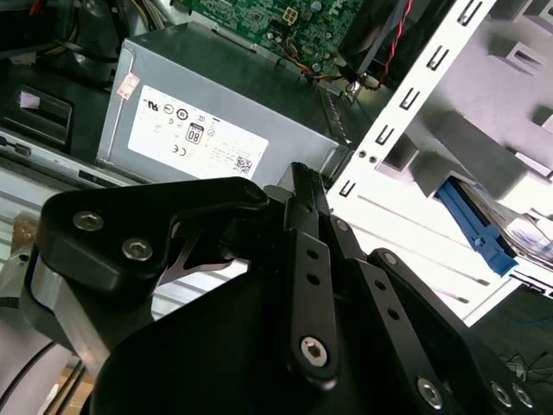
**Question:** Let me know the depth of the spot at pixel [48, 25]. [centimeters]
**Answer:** 29.3 cm

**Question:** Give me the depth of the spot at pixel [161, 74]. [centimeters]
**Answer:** 18.7 cm

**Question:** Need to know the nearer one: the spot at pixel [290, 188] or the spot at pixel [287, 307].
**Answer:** the spot at pixel [287, 307]

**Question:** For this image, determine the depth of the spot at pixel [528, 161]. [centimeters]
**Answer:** 35.6 cm

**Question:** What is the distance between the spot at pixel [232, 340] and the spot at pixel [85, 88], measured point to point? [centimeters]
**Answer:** 34.6 cm

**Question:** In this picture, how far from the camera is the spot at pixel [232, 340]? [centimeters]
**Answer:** 6.8 cm

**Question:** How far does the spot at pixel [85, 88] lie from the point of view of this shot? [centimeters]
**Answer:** 33.0 cm

